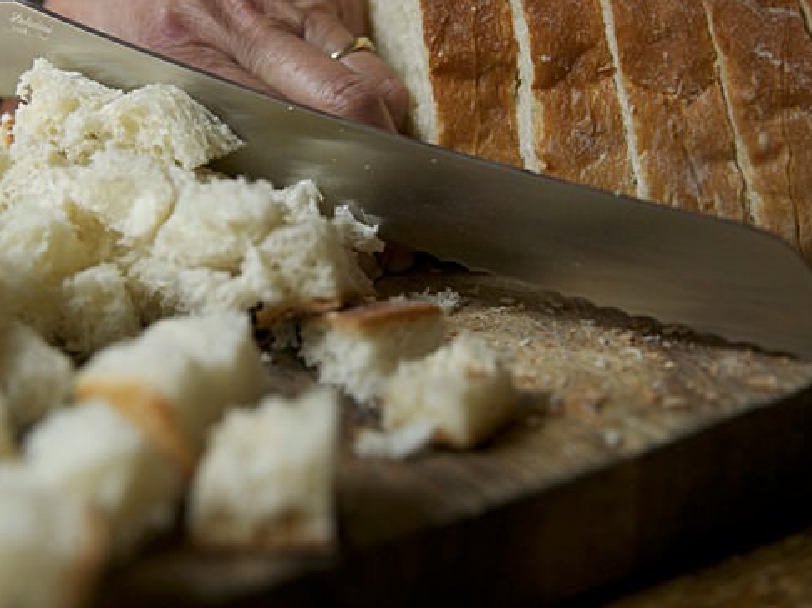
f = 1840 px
### Give me a length estimate for the torn bread piece seen at x=114, y=121.
about 2.3in

### At what distance from the camera does the bread knife seen at x=360, y=164 appear?
about 19.2in

